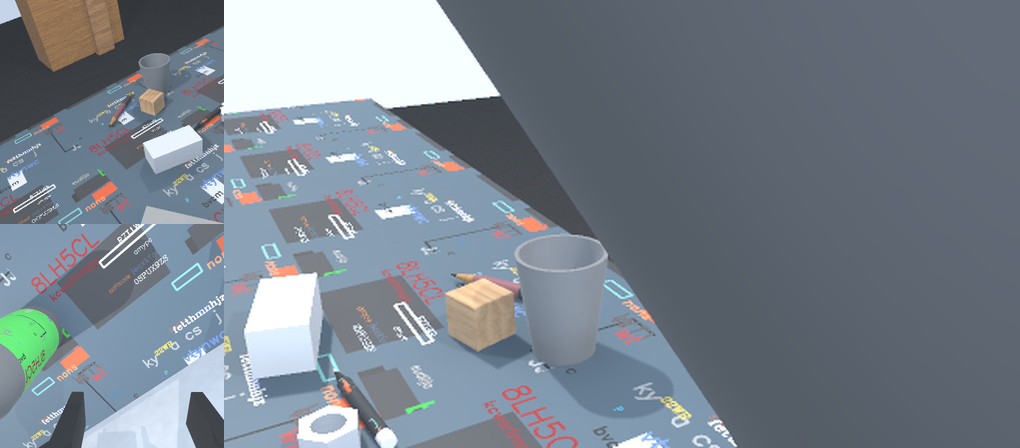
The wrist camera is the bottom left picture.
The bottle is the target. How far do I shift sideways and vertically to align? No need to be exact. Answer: Left by 9 centimetres, up by 0 centimetres
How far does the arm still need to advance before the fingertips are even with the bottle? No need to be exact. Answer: 5 centimetres
